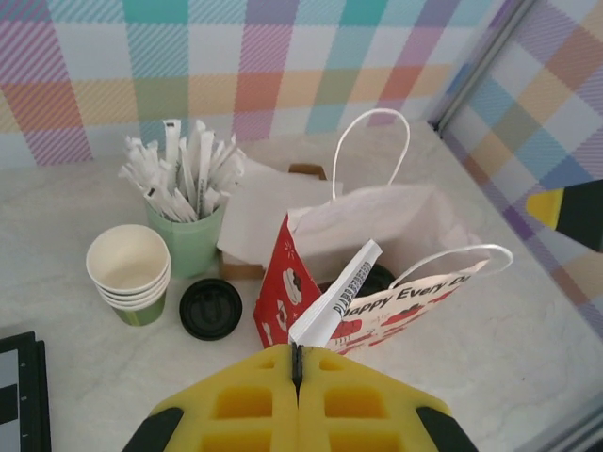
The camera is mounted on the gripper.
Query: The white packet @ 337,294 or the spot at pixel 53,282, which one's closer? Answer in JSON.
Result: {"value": "white packet @ 337,294"}
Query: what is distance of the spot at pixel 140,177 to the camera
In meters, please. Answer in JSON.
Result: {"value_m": 0.407}
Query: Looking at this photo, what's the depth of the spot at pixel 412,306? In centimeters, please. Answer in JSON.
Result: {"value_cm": 41.2}
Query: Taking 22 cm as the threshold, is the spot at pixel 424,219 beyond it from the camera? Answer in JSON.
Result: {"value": true}
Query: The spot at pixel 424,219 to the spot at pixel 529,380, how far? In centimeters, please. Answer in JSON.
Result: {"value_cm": 38.7}
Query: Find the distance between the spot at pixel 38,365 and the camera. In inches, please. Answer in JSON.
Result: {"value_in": 17.8}
